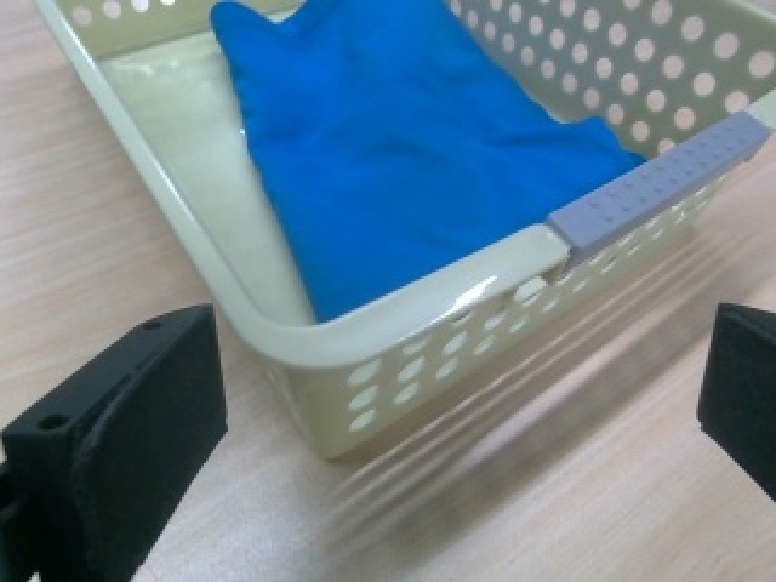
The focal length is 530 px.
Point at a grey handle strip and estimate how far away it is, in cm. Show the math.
Position in the image: (602, 217)
Endpoints: (648, 160), (673, 204)
Size in pixels = √((673 − 648)² + (204 − 160)²) = 51 px
Physical size ≈ 1.2 cm
Depth = focal length × physical size / size in pixels = 530 × 1.2 / 51 = 12.5 cm
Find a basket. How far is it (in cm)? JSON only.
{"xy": [697, 73], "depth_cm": 21.0}
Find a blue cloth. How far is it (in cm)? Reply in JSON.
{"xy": [415, 161], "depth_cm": 21.5}
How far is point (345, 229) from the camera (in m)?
0.201
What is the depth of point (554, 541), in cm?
15.4
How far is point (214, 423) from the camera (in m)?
0.088
